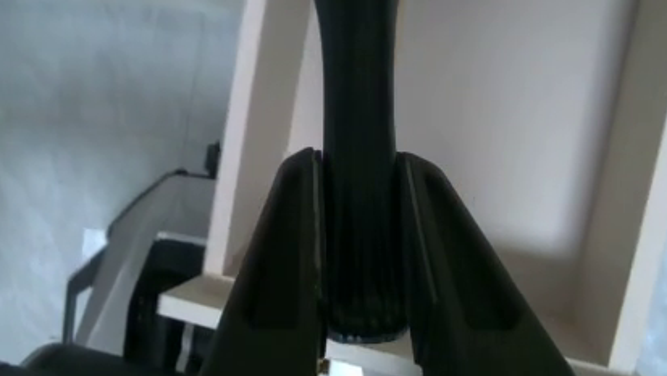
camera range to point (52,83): 1091 millimeters
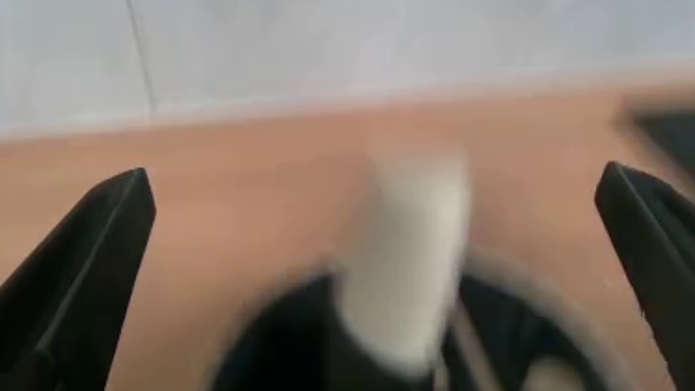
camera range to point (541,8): 678 millimeters
